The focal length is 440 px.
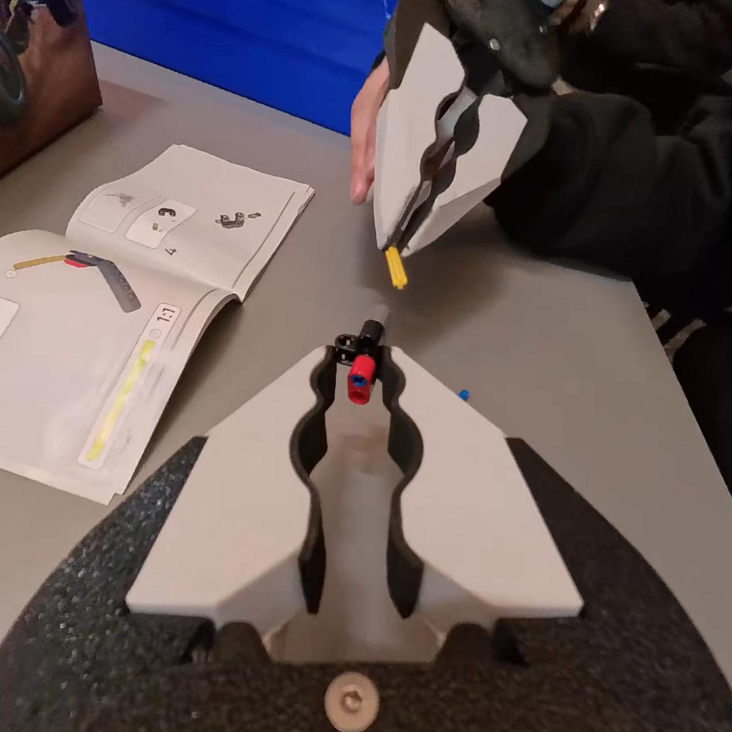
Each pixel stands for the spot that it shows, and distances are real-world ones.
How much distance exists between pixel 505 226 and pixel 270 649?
13.55 inches

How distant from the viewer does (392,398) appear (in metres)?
0.12

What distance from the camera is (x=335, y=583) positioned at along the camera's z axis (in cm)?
16.4

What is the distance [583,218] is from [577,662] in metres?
0.35

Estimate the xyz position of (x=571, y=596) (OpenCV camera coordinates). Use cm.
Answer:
(3.0, 3.5, 6.3)

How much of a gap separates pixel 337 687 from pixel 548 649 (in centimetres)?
2.9

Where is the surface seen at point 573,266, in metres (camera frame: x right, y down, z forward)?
(0.169, -0.078, 0.372)

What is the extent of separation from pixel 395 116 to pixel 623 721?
0.20 meters

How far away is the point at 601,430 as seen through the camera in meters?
0.25

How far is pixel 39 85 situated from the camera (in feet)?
0.91

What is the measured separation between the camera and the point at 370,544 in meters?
0.18

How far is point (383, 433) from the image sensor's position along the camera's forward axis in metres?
0.22

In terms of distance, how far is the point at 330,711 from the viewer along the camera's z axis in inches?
1.83

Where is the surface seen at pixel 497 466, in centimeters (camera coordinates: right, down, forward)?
(2.7, 2.1, 8.8)

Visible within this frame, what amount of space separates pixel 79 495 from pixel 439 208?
0.594 feet

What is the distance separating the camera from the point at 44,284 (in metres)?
0.19

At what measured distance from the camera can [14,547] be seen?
0.15m
